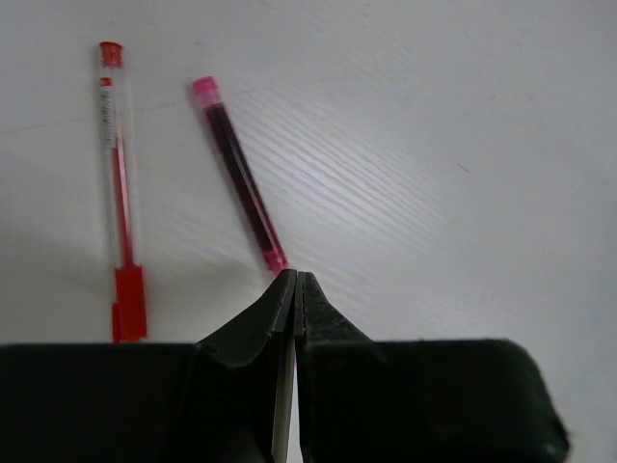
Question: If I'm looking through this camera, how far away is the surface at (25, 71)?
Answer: 0.135 m

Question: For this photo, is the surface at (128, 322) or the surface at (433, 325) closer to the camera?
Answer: The surface at (128, 322)

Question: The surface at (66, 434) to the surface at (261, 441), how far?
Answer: 0.045 m

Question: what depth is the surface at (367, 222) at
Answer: 0.196 m

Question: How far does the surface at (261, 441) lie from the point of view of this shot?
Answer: 0.067 m

